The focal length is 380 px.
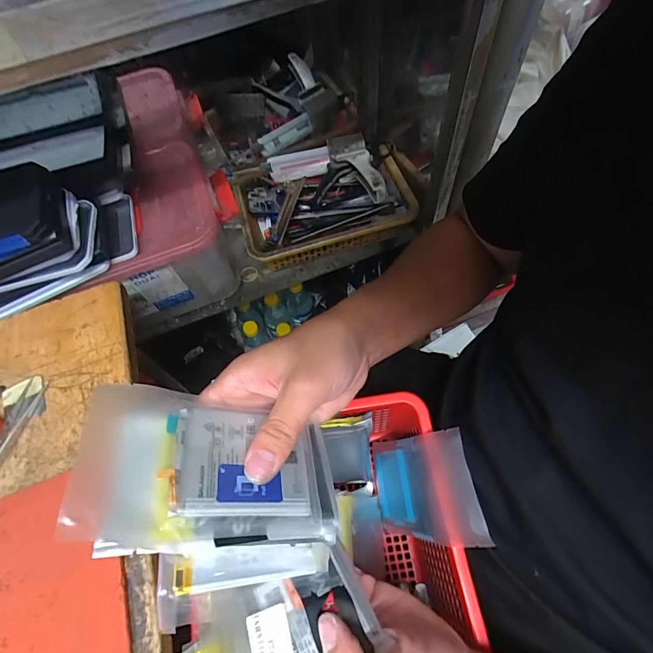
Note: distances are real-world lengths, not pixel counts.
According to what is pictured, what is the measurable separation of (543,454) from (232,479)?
21.0 centimetres

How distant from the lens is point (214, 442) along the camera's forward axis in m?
0.235

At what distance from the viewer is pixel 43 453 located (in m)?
0.319

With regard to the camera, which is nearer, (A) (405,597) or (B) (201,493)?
(B) (201,493)

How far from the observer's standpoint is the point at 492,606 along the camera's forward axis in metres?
0.290

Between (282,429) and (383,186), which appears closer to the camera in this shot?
(282,429)

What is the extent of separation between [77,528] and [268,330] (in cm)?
78.4

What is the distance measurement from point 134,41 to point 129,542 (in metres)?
0.278

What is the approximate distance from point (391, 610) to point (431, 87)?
0.661 metres

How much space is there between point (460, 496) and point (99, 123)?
0.540 metres

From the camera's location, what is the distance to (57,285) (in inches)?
15.84

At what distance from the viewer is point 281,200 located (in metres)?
0.595

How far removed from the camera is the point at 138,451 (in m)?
0.215

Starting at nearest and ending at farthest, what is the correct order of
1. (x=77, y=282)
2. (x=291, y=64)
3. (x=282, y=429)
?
(x=282, y=429) < (x=77, y=282) < (x=291, y=64)

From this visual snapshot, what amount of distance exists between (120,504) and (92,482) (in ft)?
0.057

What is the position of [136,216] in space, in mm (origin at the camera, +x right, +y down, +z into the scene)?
(-233, -134, 457)

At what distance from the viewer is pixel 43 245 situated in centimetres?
35.1

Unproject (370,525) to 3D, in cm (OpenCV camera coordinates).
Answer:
(4.2, 19.2, 38.3)

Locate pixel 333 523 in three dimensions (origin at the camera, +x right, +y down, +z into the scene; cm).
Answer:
(0.4, 12.2, 24.6)

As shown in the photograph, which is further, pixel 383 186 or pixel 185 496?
pixel 383 186

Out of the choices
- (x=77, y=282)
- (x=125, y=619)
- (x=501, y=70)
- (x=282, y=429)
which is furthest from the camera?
(x=77, y=282)

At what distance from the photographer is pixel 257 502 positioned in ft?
0.737

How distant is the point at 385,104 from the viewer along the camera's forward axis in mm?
582
